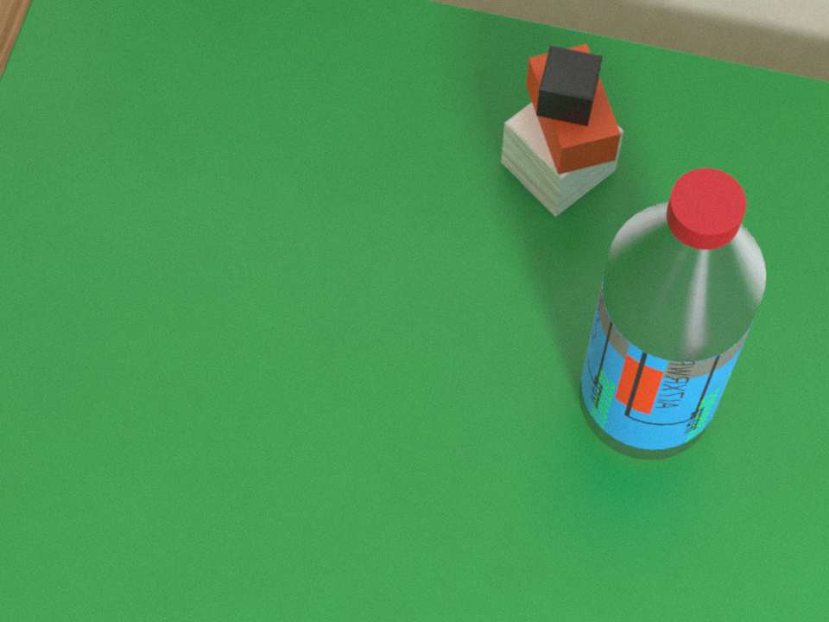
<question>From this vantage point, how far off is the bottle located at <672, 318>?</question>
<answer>around 29 inches</answer>
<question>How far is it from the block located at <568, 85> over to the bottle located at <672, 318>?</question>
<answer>around 6 inches</answer>
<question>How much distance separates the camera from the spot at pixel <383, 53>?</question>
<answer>around 38 inches</answer>
